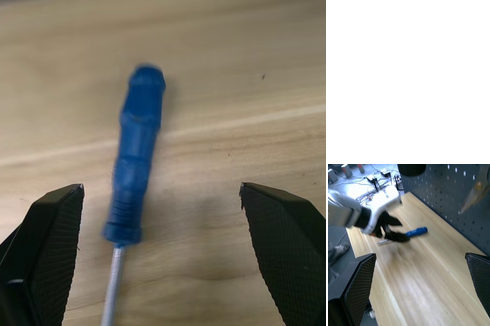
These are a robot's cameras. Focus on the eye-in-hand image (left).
Question: How much is the distance from the blue-handled screwdriver located at [136, 154] to the surface at [199, 185], in m?
Answer: roughly 0.037 m

Question: Quick one: depth of the blue-handled screwdriver located at [136, 154], in m?
Answer: roughly 0.136 m

Question: In three-dimensional space, how far apart are the surface at [9, 50] and the surface at [235, 168], in m?
Answer: roughly 0.153 m

Question: Say the depth of the surface at [271, 112]. (in m)
Answer: roughly 0.159 m

Question: Estimate depth: the surface at [235, 168]. (in m)
Answer: roughly 0.151 m

